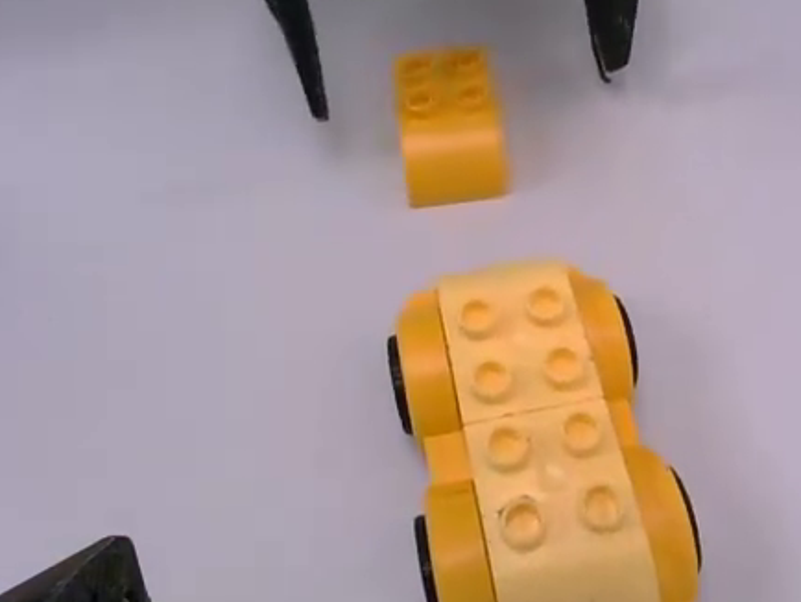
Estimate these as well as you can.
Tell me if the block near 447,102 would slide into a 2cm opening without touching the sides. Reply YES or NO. NO
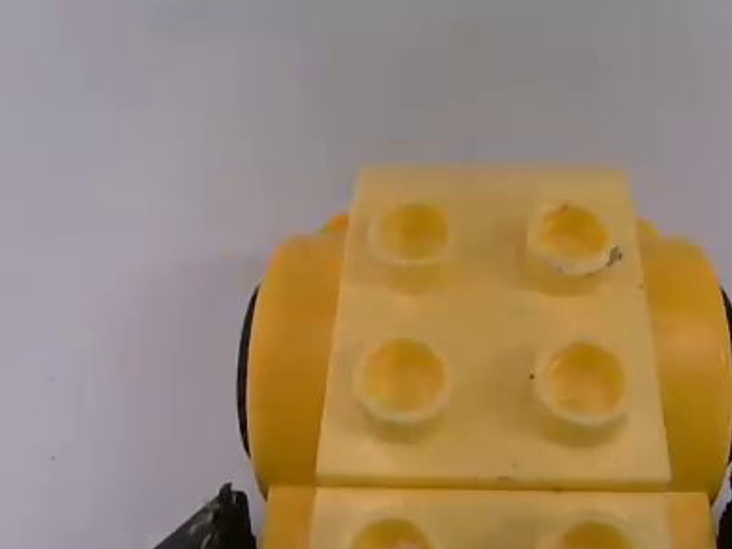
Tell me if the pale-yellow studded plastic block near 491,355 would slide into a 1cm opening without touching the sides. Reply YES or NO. NO
